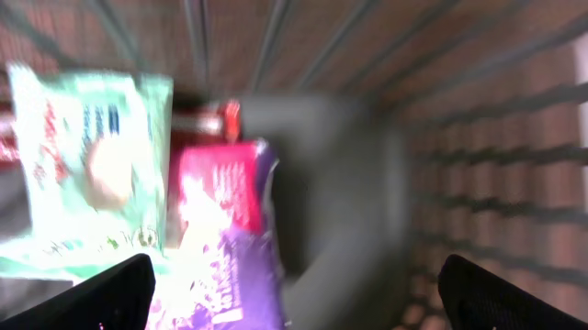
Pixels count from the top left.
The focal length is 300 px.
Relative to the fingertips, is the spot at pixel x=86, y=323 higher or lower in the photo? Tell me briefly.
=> In the photo, the spot at pixel x=86, y=323 appears lower than the fingertips.
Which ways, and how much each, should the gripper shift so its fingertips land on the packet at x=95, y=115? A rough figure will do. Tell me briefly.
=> 11 centimetres to the left, 2 centimetres up and 9 centimetres forward, relative to the hand.
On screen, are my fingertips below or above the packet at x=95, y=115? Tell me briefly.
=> In the picture, the fingertips are below the packet at x=95, y=115.
